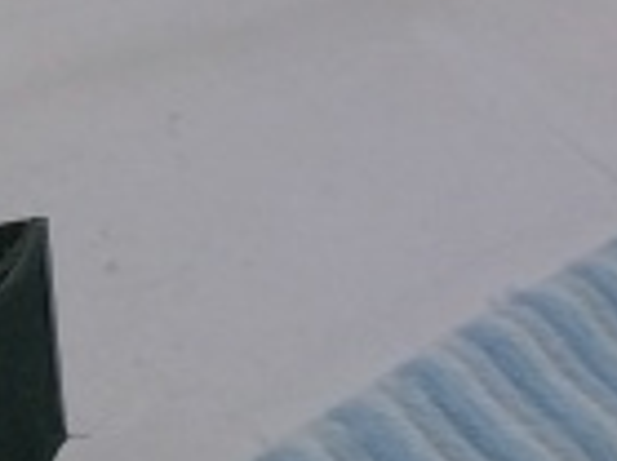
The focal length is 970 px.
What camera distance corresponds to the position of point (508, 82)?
32.1cm

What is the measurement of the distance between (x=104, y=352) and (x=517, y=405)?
0.094m

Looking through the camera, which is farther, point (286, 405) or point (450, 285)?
point (450, 285)

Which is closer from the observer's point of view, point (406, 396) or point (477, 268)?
point (406, 396)

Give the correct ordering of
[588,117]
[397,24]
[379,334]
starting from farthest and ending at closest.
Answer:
[397,24] → [588,117] → [379,334]

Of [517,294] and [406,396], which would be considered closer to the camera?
[406,396]

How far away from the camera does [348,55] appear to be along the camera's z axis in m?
0.316

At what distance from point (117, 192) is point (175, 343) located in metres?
0.053

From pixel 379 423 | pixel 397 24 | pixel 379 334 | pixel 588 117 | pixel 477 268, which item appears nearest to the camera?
pixel 379 423

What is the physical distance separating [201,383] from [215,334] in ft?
0.048

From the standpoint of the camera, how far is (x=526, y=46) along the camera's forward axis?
33.9 cm

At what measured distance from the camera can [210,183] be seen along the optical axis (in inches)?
10.22

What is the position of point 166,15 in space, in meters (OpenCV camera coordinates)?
(-0.046, -0.071, 0.317)

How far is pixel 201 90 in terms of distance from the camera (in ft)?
0.952

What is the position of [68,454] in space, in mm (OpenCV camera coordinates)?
(-48, 45, 194)

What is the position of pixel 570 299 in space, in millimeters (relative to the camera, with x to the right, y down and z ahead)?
(67, 18, 245)

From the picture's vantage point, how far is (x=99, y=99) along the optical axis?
279 mm

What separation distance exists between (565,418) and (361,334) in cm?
5.1

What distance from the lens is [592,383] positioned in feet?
0.750

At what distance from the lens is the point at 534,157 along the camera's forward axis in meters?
0.291

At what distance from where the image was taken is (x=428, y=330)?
234mm

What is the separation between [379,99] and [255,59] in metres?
0.042
